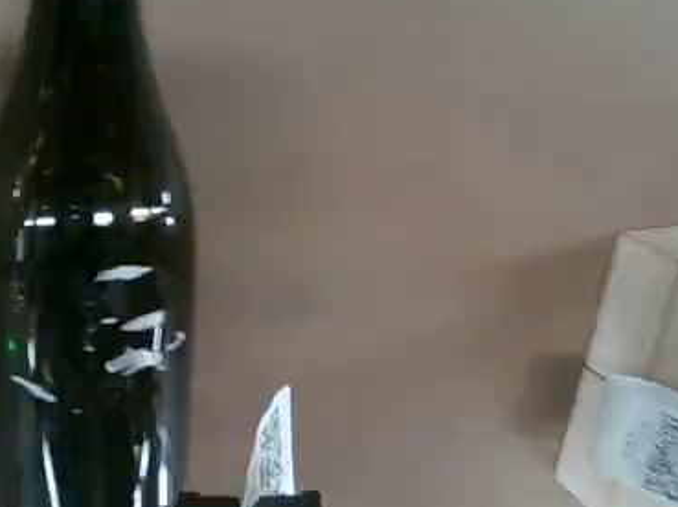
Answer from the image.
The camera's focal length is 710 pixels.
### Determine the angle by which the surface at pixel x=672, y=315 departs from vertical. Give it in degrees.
1°

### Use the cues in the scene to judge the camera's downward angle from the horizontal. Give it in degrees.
56°

